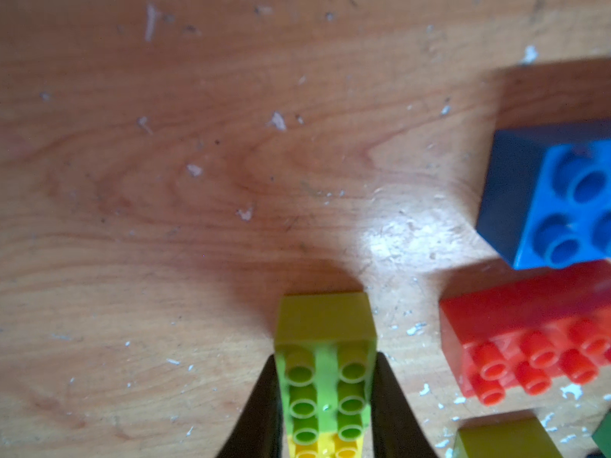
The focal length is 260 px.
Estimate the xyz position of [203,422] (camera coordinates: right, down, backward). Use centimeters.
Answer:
(-4.9, 8.9, -13.4)

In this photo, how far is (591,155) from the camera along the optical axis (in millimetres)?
51

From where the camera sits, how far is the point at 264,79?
0.06m

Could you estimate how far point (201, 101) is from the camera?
2.53 inches

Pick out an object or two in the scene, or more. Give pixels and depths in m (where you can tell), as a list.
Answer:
- yellow studded plastic brick (321, 449)
- red two-by-four plastic brick (550, 336): 0.080 m
- blue two-by-four plastic brick (601, 198): 0.051 m
- lime-green studded plastic brick (325, 381): 0.085 m
- scuffed wooden tabletop (136, 178): 0.074 m

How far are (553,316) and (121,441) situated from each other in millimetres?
198

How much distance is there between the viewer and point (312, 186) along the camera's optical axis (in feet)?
0.24

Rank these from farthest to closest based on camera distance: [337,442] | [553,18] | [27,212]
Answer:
1. [337,442]
2. [27,212]
3. [553,18]

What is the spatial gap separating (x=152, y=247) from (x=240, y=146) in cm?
4.3

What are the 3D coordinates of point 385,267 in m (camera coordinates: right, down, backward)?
(0.029, 0.013, -0.089)

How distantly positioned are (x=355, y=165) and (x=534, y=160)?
43mm

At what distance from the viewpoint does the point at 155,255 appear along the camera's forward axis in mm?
86

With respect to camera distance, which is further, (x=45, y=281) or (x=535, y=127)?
(x=45, y=281)

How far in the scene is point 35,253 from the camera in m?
0.09

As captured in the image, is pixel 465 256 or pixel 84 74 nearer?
pixel 84 74

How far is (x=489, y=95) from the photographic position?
63mm

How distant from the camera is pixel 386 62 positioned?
2.34 inches

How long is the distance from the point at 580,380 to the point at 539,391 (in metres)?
0.01
